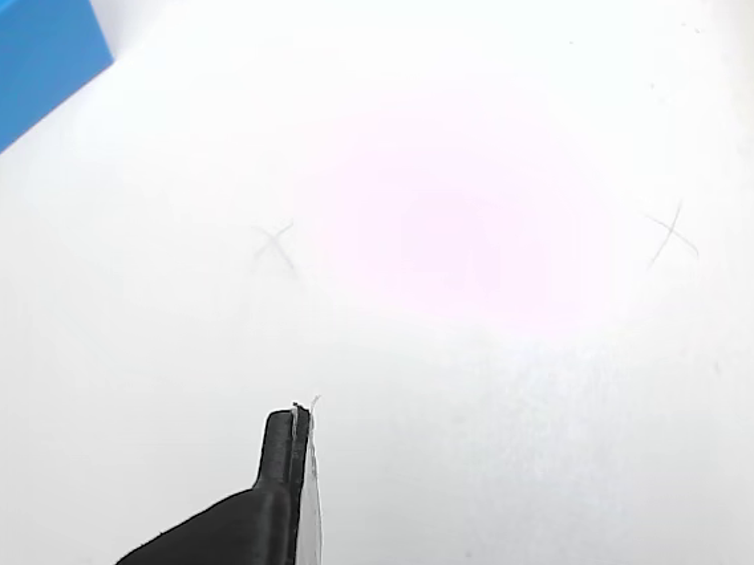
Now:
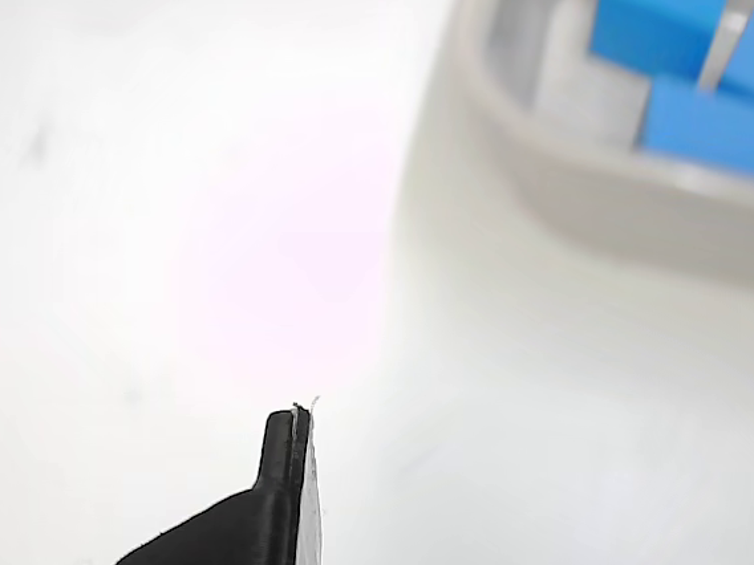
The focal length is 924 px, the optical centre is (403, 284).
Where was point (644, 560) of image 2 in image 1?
out of view
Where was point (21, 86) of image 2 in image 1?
out of view
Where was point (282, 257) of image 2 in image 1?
out of view
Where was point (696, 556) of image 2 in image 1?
out of view
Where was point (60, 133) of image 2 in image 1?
out of view
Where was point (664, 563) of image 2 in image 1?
out of view
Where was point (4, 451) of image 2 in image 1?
out of view
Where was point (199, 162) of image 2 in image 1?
out of view
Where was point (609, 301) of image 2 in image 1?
out of view
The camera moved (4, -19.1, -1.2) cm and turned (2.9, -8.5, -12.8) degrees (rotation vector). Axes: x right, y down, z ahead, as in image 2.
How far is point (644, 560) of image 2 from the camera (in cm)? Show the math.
Match in image 1: out of view, so can't triangulate
Estimated depth: about 27.7 cm
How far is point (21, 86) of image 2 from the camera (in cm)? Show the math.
Match in image 1: out of view, so can't triangulate
Estimated depth: about 36.1 cm
